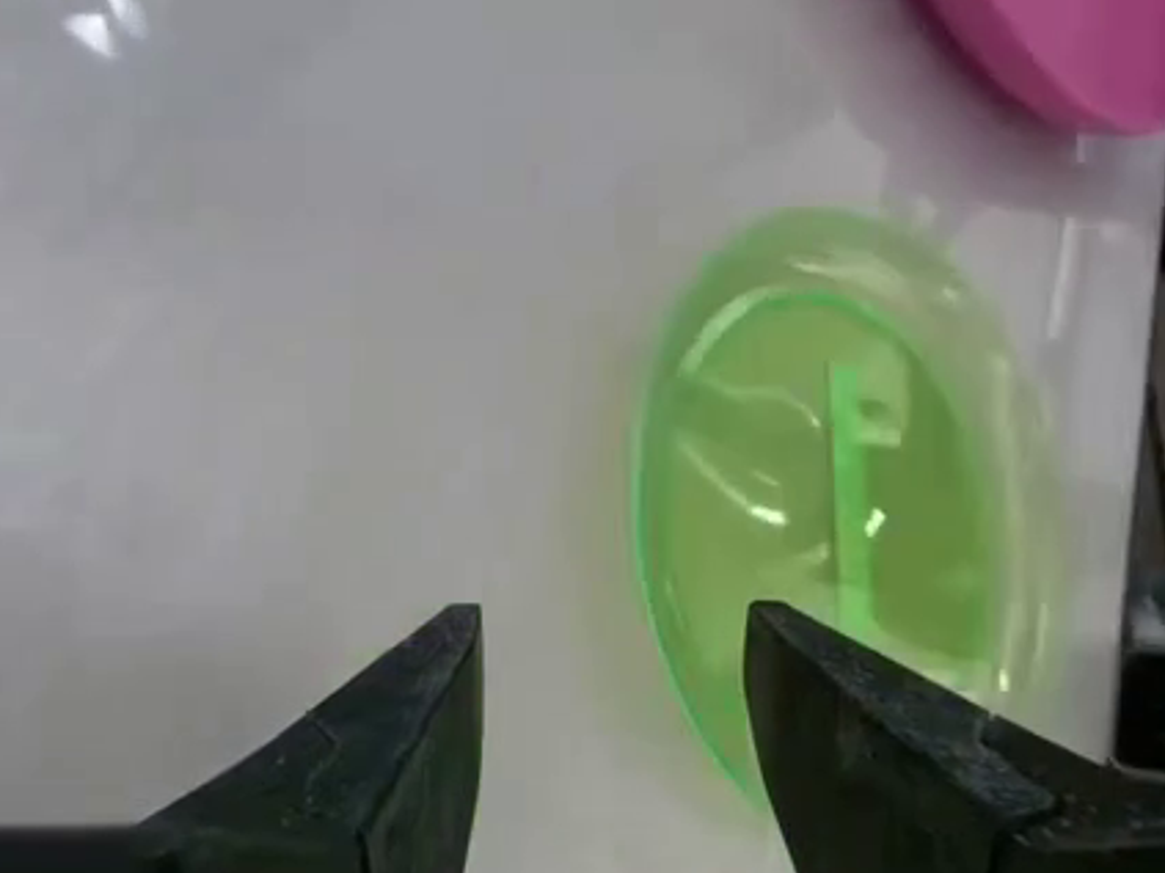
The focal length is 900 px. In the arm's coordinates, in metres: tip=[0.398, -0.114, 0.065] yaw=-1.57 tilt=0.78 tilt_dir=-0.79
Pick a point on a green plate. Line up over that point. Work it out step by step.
Green plate: pixel (855, 497)
Where the gripper would land: (376, 644)
Offset right in the picture ~ 0.133 m
Offset up in the picture ~ 0.039 m
Picture right, in the arm's axes = (cos(yaw), sin(yaw)) = (cos(-1.57), sin(-1.57)) = (0.001, -1.000)
Picture up, in the arm's axes = (-sin(yaw), cos(yaw)) = (1.000, 0.001)
Move = offset right * picture right + offset up * picture up = 0.133 * (0.001, -1.000) + 0.039 * (1.000, 0.001) = (0.039, -0.133) m
New position = tip + move = (0.398, -0.114) + (0.039, -0.133) = (0.437, -0.247) m
Length of the move = sqrt(0.039**2 + (-0.133)**2) = 0.139 m
Lined up to begin with (within 0.02 m)? 0.139 >= 0.02, so no
